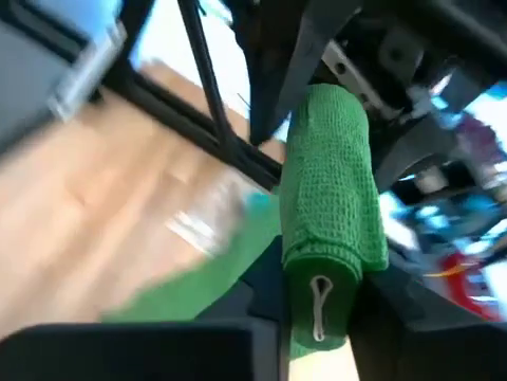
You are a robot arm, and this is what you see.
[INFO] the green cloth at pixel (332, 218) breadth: 3 centimetres
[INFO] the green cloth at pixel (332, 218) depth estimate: 8 centimetres
